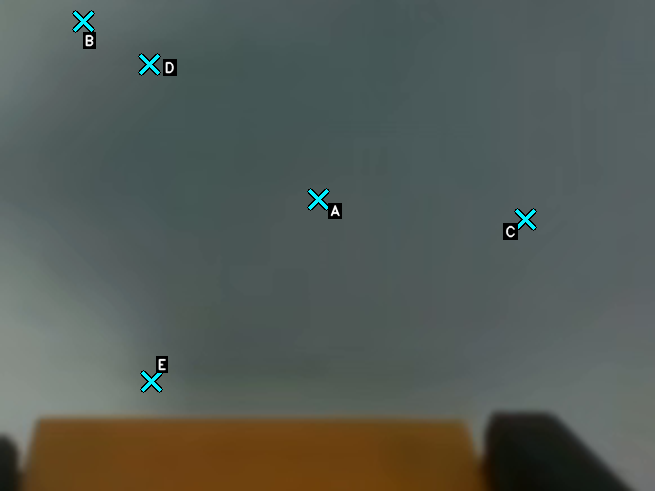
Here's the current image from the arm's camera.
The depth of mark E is 7 inches.
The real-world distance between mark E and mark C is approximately 2 inches.
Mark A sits 7 inches from the camera.
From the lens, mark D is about 7 inches away.
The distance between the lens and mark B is 7 inches.
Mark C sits 7 inches from the camera.
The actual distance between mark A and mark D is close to 1 inch.
